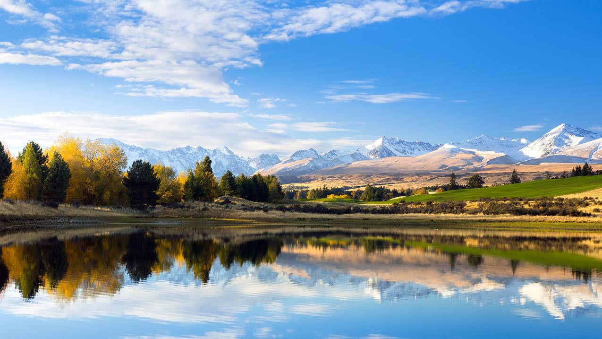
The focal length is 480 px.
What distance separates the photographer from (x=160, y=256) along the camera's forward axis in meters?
32.6

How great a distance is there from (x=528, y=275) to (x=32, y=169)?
7515cm

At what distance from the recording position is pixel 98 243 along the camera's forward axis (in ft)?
131

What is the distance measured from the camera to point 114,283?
2183 cm

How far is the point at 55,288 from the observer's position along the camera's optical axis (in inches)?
796

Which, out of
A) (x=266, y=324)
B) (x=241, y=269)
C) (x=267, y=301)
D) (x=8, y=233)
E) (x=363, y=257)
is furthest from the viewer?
(x=8, y=233)

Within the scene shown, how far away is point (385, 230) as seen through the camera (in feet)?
219

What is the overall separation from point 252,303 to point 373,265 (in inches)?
510

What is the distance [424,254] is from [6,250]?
29.2 meters

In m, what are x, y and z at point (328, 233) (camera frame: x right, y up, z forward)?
(3.40, -7.97, 60.16)

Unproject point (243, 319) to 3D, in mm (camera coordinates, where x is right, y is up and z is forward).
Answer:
(-1926, -5021, 16203)

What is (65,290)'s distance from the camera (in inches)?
784

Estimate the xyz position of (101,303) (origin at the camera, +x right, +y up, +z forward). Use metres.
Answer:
(-7.38, -4.94, 17.91)

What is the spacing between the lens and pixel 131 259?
30.1 metres

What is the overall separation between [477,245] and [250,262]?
24338mm

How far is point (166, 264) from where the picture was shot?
28.9 meters

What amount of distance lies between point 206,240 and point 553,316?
34268mm

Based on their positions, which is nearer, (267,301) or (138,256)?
(267,301)

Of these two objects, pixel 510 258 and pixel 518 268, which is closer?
pixel 518 268

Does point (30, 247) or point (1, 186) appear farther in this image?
point (1, 186)

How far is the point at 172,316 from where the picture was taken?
53.9 feet

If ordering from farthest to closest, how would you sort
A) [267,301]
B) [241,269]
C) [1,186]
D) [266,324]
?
1. [1,186]
2. [241,269]
3. [267,301]
4. [266,324]

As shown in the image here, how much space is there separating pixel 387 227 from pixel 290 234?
22.8 m
